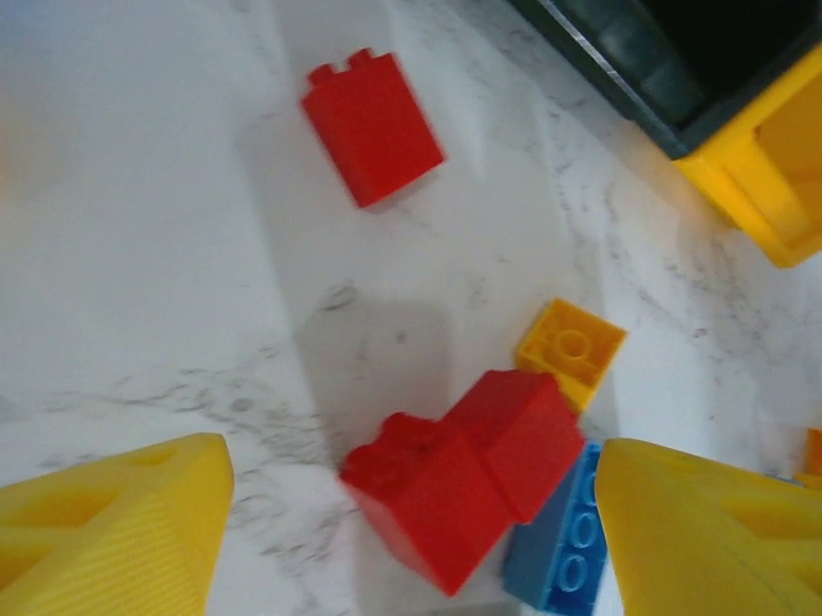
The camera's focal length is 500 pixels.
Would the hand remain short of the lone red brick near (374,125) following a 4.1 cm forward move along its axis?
yes
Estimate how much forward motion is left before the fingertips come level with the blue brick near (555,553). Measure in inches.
about 1.8 in
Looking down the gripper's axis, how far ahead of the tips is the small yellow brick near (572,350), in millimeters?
about 96 mm
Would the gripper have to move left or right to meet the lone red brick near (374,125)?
left
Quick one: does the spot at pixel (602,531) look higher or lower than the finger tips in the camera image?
lower
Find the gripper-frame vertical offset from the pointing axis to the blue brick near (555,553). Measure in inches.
3.7 in down
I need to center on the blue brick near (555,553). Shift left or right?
right
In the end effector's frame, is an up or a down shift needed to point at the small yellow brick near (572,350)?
down
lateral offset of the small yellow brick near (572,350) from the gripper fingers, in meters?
0.061 m right
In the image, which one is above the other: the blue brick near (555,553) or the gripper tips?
the gripper tips
